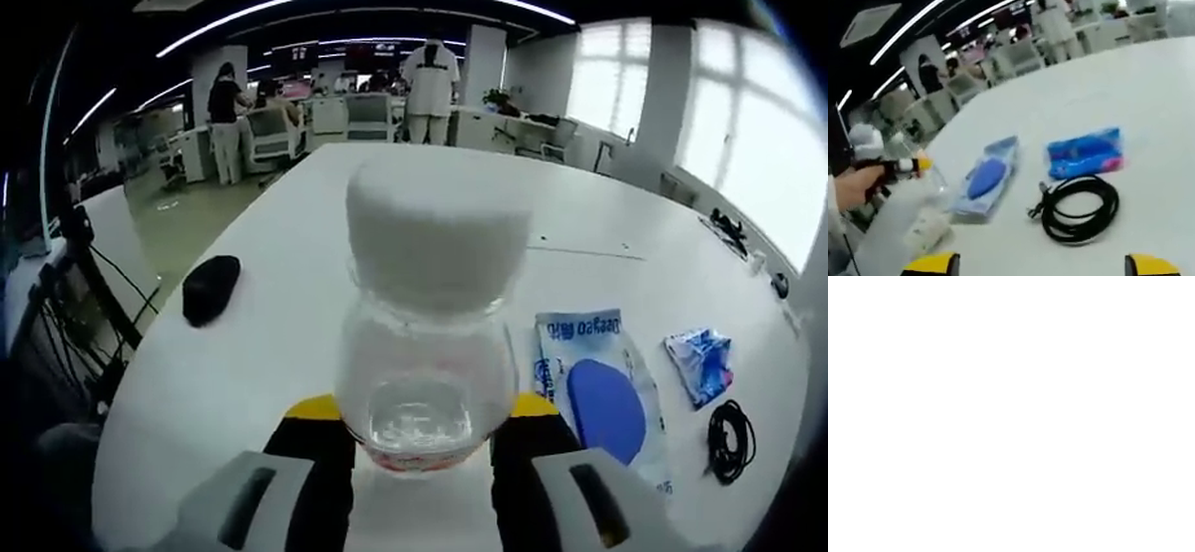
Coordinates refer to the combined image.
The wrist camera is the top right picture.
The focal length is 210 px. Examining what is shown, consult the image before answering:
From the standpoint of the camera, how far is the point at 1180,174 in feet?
0.733

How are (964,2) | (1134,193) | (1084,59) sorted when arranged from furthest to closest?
(964,2), (1084,59), (1134,193)

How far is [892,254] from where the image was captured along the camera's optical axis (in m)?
0.369

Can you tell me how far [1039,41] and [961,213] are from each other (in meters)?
2.978

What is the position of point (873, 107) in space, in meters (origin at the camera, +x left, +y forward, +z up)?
(3.593, 4.563, 0.864)

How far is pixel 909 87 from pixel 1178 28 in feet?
19.536

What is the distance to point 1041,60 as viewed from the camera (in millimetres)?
2749

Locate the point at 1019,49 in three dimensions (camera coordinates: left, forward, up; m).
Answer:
(-0.084, 2.741, 1.230)

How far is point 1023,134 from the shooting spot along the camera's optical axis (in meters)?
0.544

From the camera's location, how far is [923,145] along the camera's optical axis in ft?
12.713

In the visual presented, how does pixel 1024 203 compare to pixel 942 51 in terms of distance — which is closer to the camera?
pixel 1024 203

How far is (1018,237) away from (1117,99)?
417 millimetres

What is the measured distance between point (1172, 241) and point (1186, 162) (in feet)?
0.454

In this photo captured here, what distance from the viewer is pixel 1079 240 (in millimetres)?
223

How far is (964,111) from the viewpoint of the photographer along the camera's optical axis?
1.112 metres

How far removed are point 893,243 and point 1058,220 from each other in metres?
0.405

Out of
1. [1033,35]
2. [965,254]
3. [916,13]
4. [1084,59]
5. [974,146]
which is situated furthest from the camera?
[916,13]

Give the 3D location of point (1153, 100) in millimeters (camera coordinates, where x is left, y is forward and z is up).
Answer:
(-329, 408, 97)

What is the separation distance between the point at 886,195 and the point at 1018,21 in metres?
3.171

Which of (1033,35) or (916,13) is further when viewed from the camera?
(916,13)

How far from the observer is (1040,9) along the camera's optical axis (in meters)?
2.418

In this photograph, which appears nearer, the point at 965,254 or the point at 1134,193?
the point at 1134,193

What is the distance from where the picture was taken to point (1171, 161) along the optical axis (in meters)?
0.252
